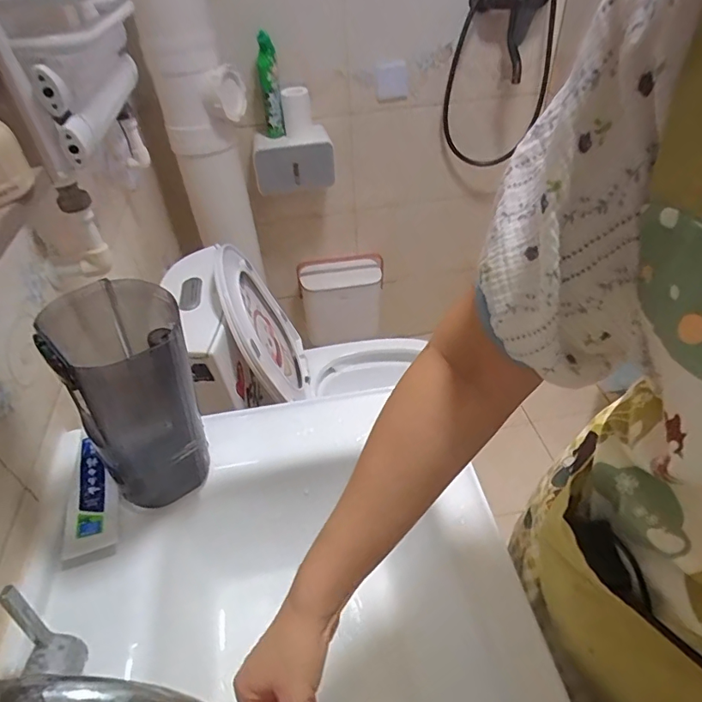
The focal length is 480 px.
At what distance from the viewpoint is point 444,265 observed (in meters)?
1.828

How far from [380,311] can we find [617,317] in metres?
1.478

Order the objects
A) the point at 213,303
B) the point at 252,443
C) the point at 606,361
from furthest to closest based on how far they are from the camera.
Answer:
the point at 213,303 > the point at 252,443 > the point at 606,361

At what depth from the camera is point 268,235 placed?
1606 mm

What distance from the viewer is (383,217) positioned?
1587 mm

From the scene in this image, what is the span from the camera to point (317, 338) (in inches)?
71.34

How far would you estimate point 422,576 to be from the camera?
52.7 centimetres

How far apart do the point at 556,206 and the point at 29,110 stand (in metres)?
0.521

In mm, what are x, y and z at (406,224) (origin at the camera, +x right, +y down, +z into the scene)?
(188, -429, 1642)

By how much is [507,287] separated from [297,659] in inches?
12.07

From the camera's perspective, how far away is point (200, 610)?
54.8cm

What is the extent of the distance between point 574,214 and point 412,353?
46.15 inches

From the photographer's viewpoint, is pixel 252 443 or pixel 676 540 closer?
pixel 676 540

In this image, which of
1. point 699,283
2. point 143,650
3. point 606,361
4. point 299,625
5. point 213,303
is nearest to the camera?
point 699,283

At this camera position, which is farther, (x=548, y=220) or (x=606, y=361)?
(x=606, y=361)

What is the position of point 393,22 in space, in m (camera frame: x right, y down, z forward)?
(0.104, -0.802, 1.184)

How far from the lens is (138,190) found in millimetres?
1110

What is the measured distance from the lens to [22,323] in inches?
22.25

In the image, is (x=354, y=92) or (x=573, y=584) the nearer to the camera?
(x=573, y=584)

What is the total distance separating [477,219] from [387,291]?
45.2 cm

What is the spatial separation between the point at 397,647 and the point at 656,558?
0.284 m

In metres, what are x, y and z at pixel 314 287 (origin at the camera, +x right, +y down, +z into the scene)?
(-0.121, -0.211, 1.603)

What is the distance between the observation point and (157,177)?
117.3 centimetres
